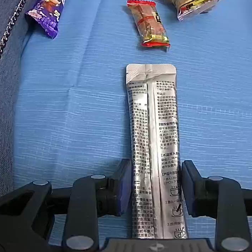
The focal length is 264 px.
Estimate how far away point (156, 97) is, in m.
0.19
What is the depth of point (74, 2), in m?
0.27
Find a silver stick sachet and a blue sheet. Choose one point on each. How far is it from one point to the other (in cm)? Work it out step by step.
Silver stick sachet: at (153, 121), depth ≈ 17.5 cm
Blue sheet: at (237, 78), depth ≈ 24.4 cm
Gap across the image ≈ 8.6 cm
Depth gap = 24.4 - 17.5 = 6.9 cm
Straight-line distance = sqrt(gap across the image^2 + depth gap^2) = sqrt(8.6^2 + 6.9^2) = 11.0 cm
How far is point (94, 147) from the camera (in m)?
0.18
